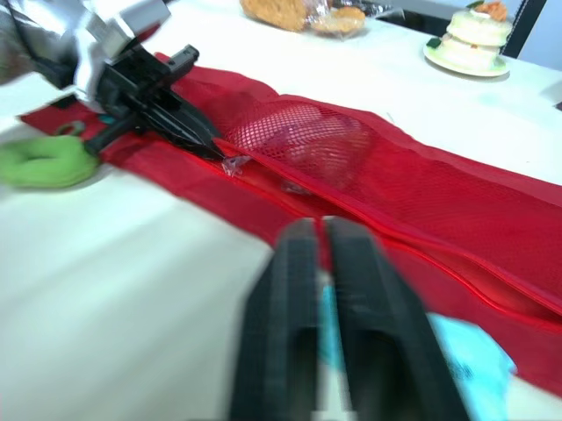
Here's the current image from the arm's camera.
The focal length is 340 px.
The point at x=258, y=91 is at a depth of 36.5 cm.
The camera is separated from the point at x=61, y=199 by 23.3 cm.
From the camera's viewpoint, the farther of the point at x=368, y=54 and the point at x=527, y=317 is the point at x=368, y=54.
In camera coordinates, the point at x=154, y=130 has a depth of 27.8 cm.
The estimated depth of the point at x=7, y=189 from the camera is 23.5 cm.
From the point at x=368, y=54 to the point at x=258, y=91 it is 24.8 cm.
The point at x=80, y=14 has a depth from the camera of 23.2 cm.
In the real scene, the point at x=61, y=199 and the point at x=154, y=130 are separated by 8.7 cm, point to point.
